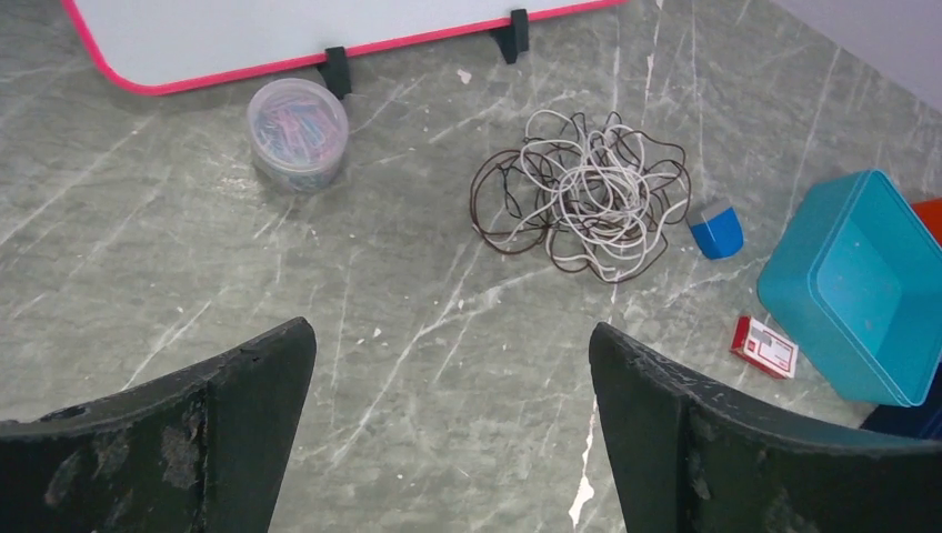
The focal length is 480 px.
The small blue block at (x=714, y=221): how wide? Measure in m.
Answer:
Roughly 0.045 m
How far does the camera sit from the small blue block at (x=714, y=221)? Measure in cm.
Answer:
Roughly 44.9 cm
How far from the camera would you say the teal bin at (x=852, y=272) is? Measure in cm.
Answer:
Roughly 54.3 cm
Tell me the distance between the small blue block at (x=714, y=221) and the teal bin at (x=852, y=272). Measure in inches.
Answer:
Roughly 9.2 in
